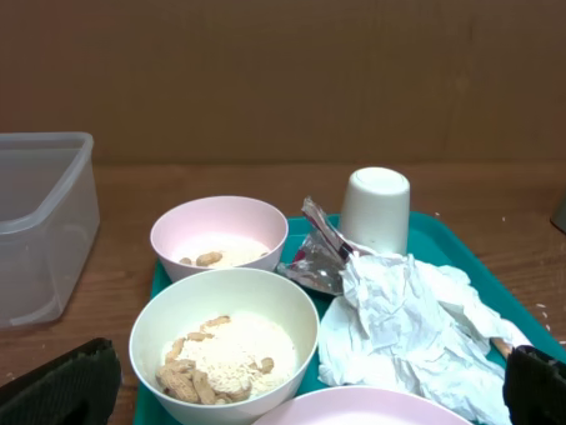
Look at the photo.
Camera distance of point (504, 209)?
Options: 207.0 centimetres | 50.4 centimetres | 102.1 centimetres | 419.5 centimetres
50.4 centimetres
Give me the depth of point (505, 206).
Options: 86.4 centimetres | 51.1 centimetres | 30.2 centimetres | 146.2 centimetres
51.1 centimetres
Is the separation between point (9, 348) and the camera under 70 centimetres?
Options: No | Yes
Yes
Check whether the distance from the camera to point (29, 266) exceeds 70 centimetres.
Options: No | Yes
No
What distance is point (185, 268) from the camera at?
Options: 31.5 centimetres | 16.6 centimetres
31.5 centimetres
